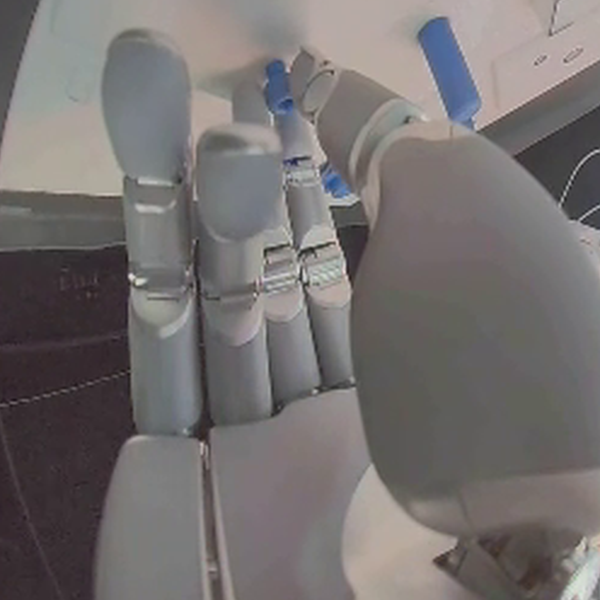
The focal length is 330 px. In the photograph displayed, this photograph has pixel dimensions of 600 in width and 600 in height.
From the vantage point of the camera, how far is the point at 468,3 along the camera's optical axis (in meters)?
0.12

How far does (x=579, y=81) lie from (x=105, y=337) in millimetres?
949

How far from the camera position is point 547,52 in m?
0.17

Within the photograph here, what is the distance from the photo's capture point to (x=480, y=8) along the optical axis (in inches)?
4.77

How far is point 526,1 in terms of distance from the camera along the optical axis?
11.8cm

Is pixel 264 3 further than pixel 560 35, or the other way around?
pixel 560 35

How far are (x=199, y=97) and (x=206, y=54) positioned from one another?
0.083 feet

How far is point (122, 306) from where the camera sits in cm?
72.9

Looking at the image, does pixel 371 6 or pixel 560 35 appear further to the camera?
pixel 560 35

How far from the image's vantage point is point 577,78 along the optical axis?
26.2 cm

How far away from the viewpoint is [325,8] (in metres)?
0.11

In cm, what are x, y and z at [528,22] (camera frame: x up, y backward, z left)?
(13.5, -13.6, -14.1)

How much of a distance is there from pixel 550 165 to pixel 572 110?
183 millimetres

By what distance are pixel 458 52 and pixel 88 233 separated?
11.10 inches

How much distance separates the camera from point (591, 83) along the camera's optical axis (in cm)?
29.8

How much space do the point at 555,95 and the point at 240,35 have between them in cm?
42.2

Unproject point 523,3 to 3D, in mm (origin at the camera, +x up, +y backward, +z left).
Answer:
(131, -120, -124)

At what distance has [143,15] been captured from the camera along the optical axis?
3.46 inches

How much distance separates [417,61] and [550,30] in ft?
0.27

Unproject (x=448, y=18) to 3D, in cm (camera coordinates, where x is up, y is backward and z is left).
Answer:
(11.3, -12.5, -7.2)
